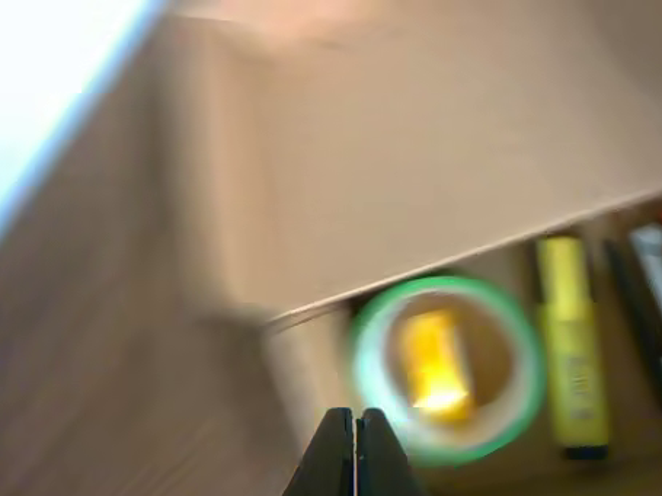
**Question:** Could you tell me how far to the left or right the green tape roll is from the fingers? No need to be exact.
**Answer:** 42 mm to the right

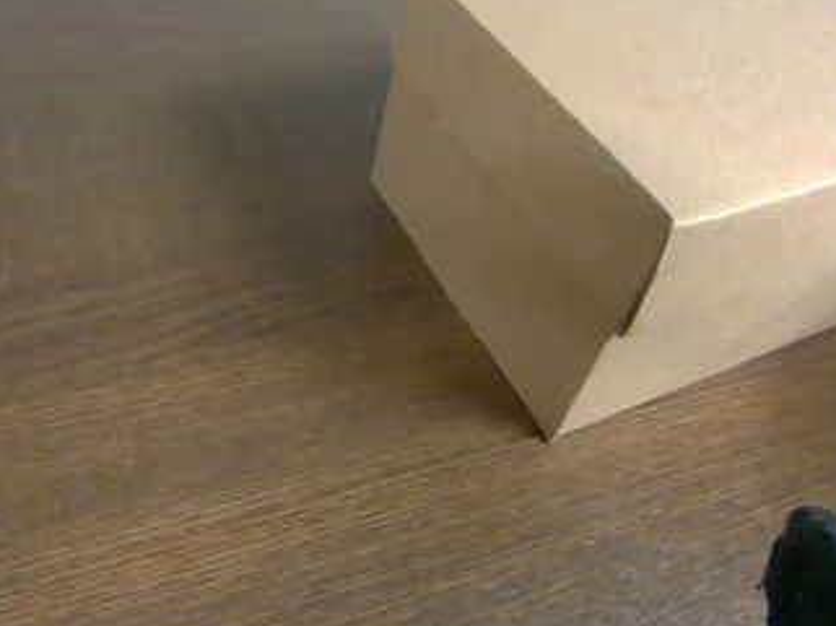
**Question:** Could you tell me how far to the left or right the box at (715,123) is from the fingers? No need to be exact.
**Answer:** 94 mm to the right

